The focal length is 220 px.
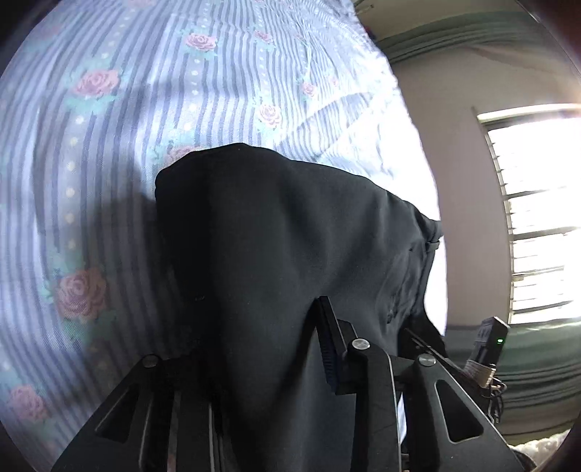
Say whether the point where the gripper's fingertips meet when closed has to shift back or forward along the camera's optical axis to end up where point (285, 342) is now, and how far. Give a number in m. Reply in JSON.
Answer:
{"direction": "back", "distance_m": 0.038}

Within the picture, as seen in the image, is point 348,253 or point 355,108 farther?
point 355,108

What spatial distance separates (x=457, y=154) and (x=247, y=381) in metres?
1.632

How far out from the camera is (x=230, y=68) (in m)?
0.113

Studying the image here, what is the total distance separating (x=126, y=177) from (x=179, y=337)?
73mm

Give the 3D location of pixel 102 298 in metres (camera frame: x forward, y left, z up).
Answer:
(0.061, 0.070, -0.020)

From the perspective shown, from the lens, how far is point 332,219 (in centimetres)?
12.4

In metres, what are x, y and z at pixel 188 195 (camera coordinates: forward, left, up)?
(0.082, 0.040, 0.020)

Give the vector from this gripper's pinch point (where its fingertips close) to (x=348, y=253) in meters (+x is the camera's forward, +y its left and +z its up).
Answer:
(0.007, -0.039, 0.030)

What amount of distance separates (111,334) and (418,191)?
538 millimetres

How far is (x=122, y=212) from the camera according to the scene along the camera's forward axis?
0.236 feet

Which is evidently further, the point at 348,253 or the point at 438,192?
the point at 438,192

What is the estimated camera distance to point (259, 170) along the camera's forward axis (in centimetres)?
9.2

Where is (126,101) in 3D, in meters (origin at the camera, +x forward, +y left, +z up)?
(0.069, 0.078, 0.070)

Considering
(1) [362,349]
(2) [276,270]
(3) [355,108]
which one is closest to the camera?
(1) [362,349]

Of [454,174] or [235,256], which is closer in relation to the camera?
[235,256]

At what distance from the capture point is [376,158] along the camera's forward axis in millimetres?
261

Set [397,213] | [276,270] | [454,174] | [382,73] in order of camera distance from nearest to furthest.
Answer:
[276,270] < [397,213] < [382,73] < [454,174]

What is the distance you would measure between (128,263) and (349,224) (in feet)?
0.397

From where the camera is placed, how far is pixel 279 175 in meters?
0.100

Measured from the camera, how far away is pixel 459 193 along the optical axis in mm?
1089

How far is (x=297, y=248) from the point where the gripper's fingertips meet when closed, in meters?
0.040

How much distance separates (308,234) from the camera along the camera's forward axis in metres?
0.113

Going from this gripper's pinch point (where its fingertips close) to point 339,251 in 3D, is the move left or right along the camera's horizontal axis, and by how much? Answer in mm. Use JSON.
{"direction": "right", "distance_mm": 31}

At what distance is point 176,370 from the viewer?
6.5 centimetres

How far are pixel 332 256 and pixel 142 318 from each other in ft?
0.337
